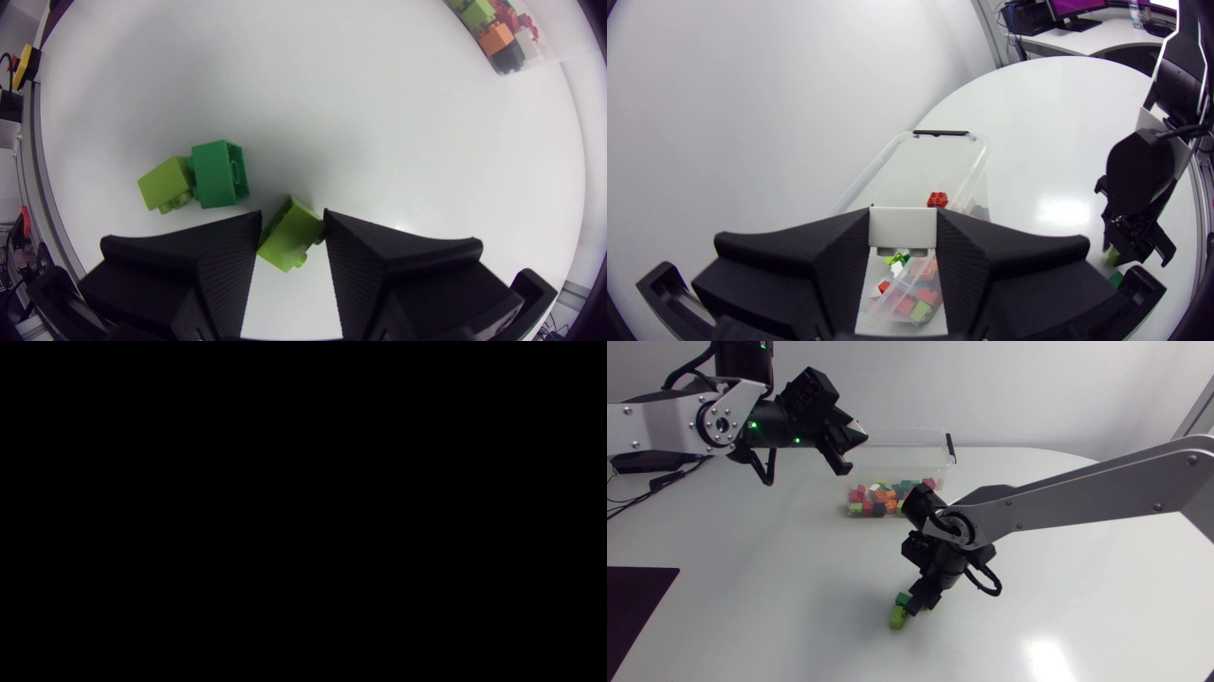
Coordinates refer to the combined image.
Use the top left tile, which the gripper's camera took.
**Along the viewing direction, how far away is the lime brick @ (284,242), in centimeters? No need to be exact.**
Roughly 9 cm.

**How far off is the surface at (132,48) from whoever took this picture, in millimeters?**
Its depth is about 135 mm.

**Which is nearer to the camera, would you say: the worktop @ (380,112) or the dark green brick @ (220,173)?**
Pretty sure it's the dark green brick.

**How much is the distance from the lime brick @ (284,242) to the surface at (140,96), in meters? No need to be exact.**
That's roughly 0.15 m.

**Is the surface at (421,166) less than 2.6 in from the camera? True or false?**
false

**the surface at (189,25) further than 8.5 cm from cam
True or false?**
true

